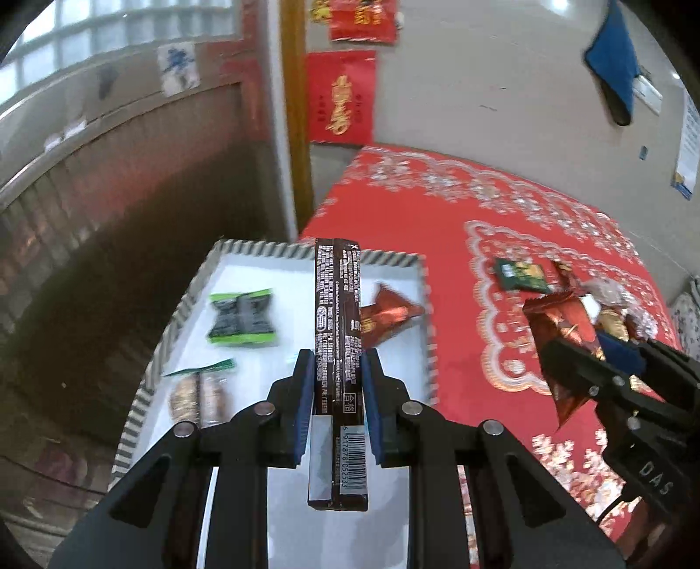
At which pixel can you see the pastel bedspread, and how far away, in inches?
I'd need a view that shows the pastel bedspread, and this one doesn't.
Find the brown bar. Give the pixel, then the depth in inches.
x=337, y=306, 5.3 inches
